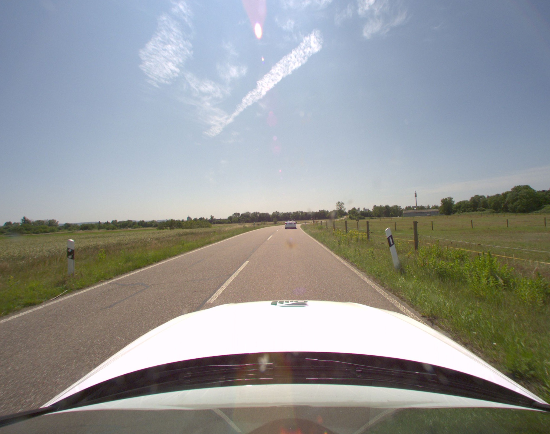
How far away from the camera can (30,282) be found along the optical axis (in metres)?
6.34

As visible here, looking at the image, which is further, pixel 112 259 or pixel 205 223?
pixel 205 223

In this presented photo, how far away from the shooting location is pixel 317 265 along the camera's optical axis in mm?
7059

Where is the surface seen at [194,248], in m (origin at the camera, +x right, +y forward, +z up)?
(-4.20, 12.17, -1.65)

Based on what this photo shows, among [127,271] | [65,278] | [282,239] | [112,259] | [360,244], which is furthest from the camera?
[282,239]

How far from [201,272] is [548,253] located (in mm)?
13230

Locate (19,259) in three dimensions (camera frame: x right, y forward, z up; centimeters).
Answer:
(-1210, 1136, -199)

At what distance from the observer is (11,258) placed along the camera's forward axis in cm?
1116

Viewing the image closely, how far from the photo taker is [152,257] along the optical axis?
8.65m

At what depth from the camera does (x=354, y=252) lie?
7.94m

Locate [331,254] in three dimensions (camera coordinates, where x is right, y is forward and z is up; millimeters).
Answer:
(2343, 9137, -1512)

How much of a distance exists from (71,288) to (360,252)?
832 cm

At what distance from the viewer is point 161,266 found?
785 centimetres

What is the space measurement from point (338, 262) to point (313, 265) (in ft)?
2.83

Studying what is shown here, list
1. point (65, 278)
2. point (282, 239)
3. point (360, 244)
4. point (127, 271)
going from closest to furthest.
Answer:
point (65, 278), point (127, 271), point (360, 244), point (282, 239)

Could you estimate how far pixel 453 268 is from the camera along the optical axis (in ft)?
14.8

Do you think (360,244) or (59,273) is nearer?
(59,273)

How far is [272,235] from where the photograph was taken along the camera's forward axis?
1979 cm

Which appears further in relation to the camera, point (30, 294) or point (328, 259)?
point (328, 259)

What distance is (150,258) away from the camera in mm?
8429

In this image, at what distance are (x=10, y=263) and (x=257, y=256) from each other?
9896 millimetres

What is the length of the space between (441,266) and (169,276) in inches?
265

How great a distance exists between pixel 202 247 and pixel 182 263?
499 centimetres
